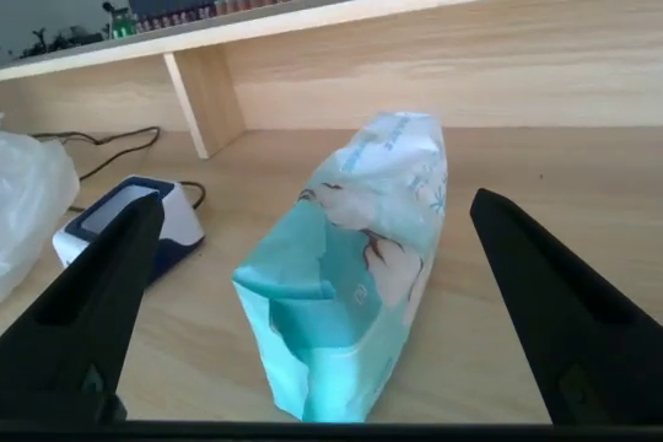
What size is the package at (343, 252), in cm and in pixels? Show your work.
Actual size ≈ 21.2 cm
Edges: (277, 405), (404, 113)
Size in the image = √((404 - 277)² + (405 - 113)²) = 318 px
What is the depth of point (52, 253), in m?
0.47
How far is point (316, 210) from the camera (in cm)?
21.8
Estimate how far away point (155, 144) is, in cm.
73.3
